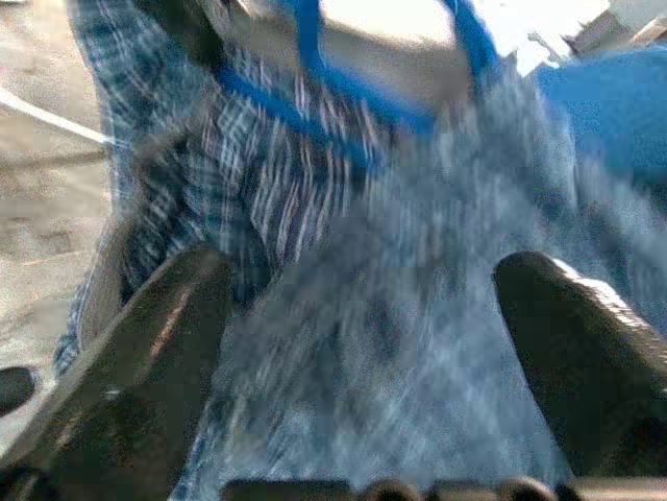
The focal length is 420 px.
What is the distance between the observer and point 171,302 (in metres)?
0.072

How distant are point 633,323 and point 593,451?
0.88 inches

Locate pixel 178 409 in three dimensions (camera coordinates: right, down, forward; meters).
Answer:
(-0.026, 0.028, 0.071)

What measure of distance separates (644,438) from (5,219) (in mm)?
1004

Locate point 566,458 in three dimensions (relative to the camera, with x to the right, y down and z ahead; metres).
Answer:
(0.044, 0.040, 0.080)

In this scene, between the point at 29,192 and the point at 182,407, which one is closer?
the point at 182,407

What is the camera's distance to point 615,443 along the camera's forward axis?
0.065 metres

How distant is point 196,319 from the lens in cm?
7.8

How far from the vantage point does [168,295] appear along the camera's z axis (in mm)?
73

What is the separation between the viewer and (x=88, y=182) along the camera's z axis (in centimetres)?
87.1

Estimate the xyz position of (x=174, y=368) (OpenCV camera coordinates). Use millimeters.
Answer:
(-26, 20, 68)

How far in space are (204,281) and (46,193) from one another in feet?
3.094

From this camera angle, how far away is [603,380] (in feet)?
0.218

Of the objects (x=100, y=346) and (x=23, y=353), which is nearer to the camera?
(x=100, y=346)

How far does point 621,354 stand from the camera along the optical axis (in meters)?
0.063

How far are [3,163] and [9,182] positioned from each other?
43mm

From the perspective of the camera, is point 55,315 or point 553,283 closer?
point 553,283

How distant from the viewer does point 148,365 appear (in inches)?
2.40

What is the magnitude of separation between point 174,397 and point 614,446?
70 mm

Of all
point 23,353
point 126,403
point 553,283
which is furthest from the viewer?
point 23,353

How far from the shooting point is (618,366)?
0.207 feet

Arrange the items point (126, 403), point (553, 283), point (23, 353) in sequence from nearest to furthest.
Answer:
point (126, 403) < point (553, 283) < point (23, 353)
